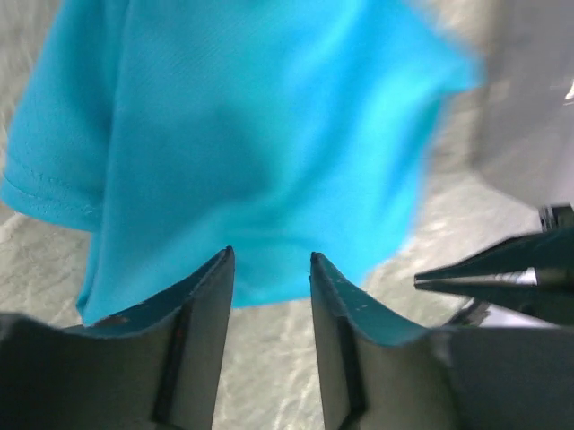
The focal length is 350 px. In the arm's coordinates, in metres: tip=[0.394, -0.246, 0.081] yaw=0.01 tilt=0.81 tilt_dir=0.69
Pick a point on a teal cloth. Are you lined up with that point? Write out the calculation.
Teal cloth: at (184, 129)
Where the gripper would land if it went straight down: (219, 224)
Offset right in the image: about -0.014 m
Offset up in the image: about 0.049 m
Image right, in the arm's axes = (cos(yaw), sin(yaw)) = (cos(0.01), sin(0.01)) = (1.000, 0.010)
Image up, in the arm's axes = (-sin(yaw), cos(yaw)) = (-0.010, 1.000)
Move = offset right * image right + offset up * image up = -0.014 * (1.000, 0.010) + 0.049 * (-0.010, 1.000) = (-0.014, 0.049) m
Goal = tip + move = (0.394, -0.246) + (-0.014, 0.049) = (0.380, -0.197) m
Length of the move = sqrt((-0.014)^2 + 0.049^2) = 0.051 m
Lined up (within 0.02 m)? 0.051 >= 0.02, so no
